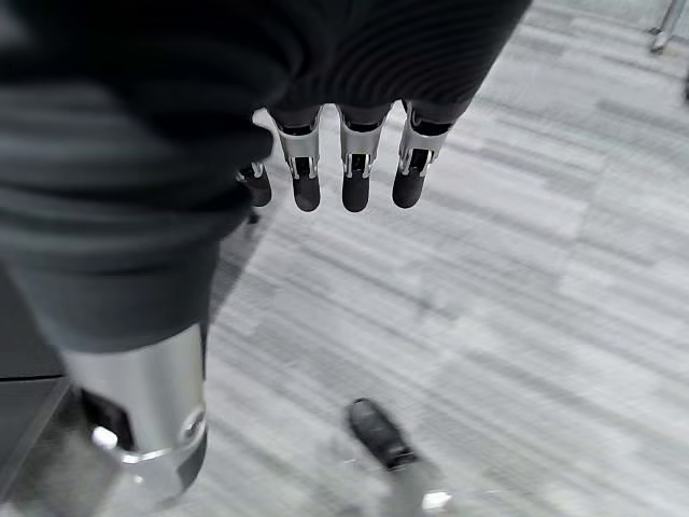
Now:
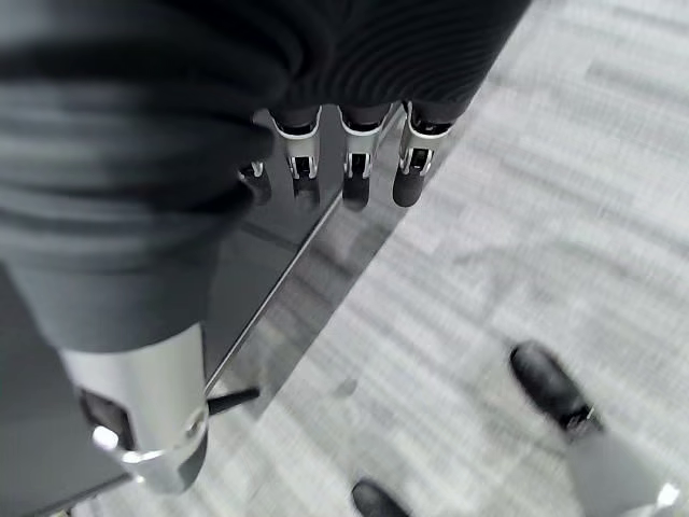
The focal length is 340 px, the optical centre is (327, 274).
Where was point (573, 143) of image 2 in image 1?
[338, 224]
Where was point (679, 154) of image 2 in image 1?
[411, 228]
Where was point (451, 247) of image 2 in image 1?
[254, 322]
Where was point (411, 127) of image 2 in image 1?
on the gripper
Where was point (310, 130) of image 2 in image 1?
on the gripper
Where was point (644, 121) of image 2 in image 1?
[385, 204]
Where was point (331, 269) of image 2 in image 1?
hidden
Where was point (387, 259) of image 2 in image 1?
hidden
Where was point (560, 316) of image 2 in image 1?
[344, 372]
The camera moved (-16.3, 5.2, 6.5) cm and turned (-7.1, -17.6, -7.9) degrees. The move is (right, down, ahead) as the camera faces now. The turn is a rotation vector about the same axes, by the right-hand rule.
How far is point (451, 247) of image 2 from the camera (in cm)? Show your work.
In image 1: (254, 322)
Lens distortion: small
Corrected for the turn = (254, 322) rotated by (7.1, 17.6, 7.9) degrees = (357, 276)
Disparity in x = 357 - 451 = -94 px
Pixels from centre = 357 - 327 = 30 px
Depth = (focal length * move right - pixels from centre * move ahead) / disparity = (340 * (-16.3) - 30 * 6.5) / (-94) = (-5542 - 195) / (-94) = -5737 / (-94) = 61.0 cm
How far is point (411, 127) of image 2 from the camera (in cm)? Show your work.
In image 1: it moves with the camera, so can't triangulate
Depth: about 13.1 cm
